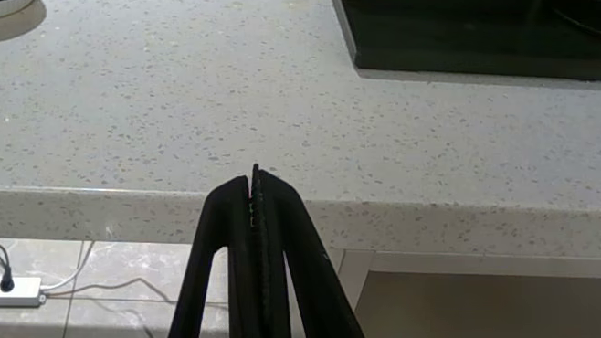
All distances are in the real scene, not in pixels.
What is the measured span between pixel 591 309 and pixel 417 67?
522mm

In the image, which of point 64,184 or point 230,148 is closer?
point 64,184

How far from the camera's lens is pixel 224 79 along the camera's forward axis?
403mm

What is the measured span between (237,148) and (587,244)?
8.05 inches

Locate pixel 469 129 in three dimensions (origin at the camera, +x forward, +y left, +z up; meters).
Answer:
(0.390, -0.103, 0.024)

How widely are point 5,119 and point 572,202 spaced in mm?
328

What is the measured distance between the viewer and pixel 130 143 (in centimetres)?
33.3

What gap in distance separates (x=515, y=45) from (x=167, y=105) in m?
0.27

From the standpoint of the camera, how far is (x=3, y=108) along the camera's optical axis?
0.34m

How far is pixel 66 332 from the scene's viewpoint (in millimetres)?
1154

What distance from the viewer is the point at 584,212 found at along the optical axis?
34.2cm

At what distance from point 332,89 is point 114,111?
145mm

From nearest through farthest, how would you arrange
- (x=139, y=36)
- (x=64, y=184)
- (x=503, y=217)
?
(x=64, y=184)
(x=503, y=217)
(x=139, y=36)

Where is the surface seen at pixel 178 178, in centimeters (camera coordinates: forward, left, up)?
(31.4, 6.7, -0.5)

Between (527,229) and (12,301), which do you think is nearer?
(527,229)

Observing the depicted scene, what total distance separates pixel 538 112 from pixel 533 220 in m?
0.10

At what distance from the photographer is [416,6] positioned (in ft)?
1.68

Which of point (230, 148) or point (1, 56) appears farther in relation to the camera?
point (1, 56)

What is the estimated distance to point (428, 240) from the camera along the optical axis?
0.34 meters

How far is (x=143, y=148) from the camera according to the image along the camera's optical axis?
33.2cm

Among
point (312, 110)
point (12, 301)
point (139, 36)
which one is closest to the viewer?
point (312, 110)

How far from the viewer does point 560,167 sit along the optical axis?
370 millimetres

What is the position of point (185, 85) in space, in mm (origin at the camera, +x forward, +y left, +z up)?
(391, 78, 56)
